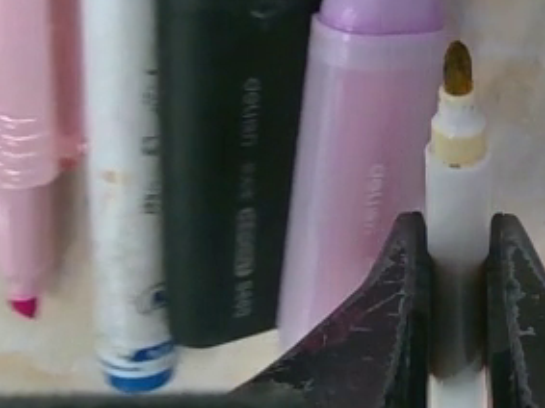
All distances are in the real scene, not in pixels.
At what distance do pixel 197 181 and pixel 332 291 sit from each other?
3.2cm

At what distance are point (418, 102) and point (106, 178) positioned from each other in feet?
0.178

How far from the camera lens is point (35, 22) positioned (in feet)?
0.470

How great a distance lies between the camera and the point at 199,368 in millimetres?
187

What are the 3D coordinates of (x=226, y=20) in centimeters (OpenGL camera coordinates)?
(-0.7, 2.8, -13.2)

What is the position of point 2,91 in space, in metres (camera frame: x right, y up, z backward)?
(-0.043, 0.019, -0.150)

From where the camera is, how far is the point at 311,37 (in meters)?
0.137

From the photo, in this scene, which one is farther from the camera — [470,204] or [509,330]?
[470,204]

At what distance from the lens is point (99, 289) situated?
16.6 cm

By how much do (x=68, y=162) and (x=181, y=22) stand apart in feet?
0.122

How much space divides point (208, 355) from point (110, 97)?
0.064 metres

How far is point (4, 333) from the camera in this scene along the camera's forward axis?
191mm

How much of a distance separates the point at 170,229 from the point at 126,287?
0.61 inches

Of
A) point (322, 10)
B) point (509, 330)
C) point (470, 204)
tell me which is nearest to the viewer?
point (509, 330)

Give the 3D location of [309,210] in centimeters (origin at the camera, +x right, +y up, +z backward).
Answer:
(0.7, -0.1, -15.2)

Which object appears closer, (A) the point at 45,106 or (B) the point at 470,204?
(B) the point at 470,204

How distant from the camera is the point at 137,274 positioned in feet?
0.529

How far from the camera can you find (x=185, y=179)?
148 millimetres

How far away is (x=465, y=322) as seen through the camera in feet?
0.305

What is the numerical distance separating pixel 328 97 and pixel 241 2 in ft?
0.068

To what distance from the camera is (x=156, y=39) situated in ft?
0.461

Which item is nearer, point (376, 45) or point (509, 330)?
point (509, 330)

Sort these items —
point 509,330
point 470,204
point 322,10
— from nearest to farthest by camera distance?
point 509,330 < point 470,204 < point 322,10
